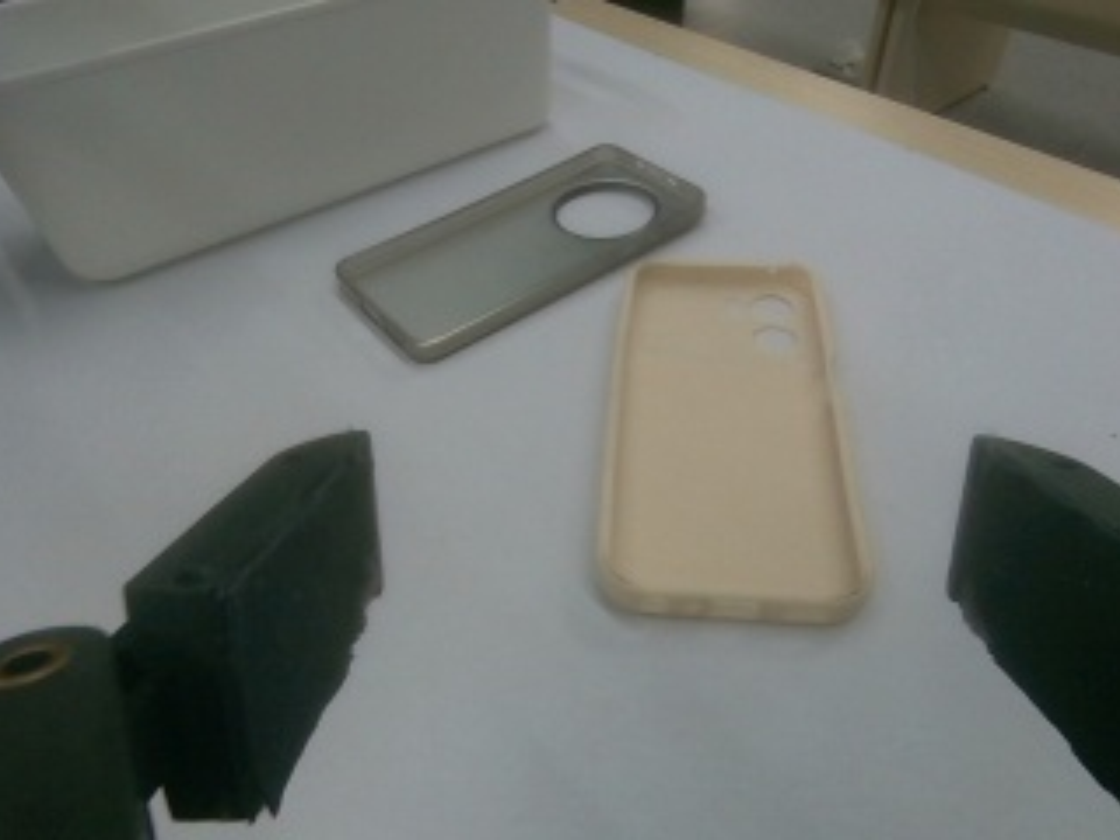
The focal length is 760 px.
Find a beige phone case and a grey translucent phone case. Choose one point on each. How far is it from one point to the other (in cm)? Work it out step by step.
Beige phone case: pixel (733, 435), depth ≈ 27.1 cm
Grey translucent phone case: pixel (526, 257), depth ≈ 35.2 cm
Difference in the image plane ≈ 11.4 cm
Depth difference = 35.2 - 27.1 = 8.1 cm
Distance = sqrt(difference in the image plane^2 + depth difference^2) = sqrt(11.4^2 + 8.1^2) = 14.0 cm
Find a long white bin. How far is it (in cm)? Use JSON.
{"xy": [243, 106], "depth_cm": 33.3}
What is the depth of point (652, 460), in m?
0.264
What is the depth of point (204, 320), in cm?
32.7
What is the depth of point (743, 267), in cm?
33.2
